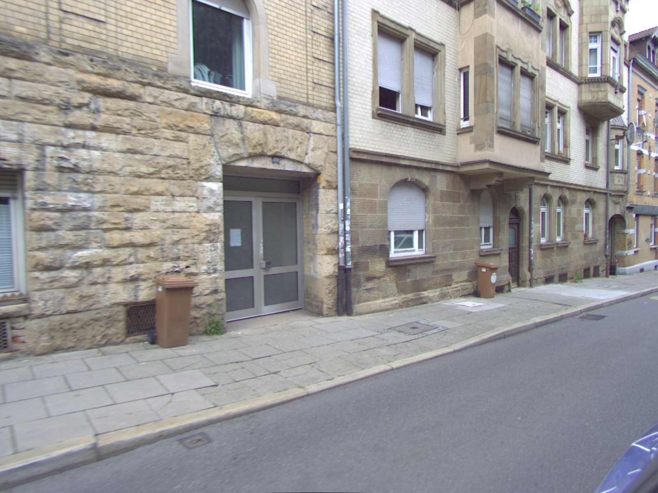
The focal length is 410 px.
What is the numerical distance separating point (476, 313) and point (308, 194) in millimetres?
4247

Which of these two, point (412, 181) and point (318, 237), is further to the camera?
point (412, 181)

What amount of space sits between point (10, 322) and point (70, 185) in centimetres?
169

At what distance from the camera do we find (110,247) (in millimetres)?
5329

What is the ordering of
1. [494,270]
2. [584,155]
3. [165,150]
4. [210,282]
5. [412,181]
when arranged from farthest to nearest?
1. [584,155]
2. [494,270]
3. [412,181]
4. [210,282]
5. [165,150]

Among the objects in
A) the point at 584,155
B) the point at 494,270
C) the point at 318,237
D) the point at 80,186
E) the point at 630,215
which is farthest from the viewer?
the point at 630,215

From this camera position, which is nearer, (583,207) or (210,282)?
(210,282)

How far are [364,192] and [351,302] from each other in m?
2.19

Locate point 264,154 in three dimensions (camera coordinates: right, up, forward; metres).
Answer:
(-1.11, 1.52, 6.95)

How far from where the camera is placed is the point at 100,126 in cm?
516

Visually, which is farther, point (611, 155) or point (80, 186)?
point (611, 155)

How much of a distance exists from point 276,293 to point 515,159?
743cm

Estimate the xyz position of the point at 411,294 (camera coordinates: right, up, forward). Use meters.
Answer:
(1.89, -1.06, 9.44)

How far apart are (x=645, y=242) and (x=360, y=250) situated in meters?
23.1

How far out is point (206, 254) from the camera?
624 centimetres

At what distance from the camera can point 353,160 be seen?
26.6 ft

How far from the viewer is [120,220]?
536 centimetres

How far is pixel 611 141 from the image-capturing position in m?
19.0

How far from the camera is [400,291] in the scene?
923 cm

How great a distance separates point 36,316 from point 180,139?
9.56ft

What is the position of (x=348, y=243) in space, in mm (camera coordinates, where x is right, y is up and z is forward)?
(374, 50, 8009)

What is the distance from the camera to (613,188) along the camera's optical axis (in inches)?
755

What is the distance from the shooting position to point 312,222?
8.11 meters
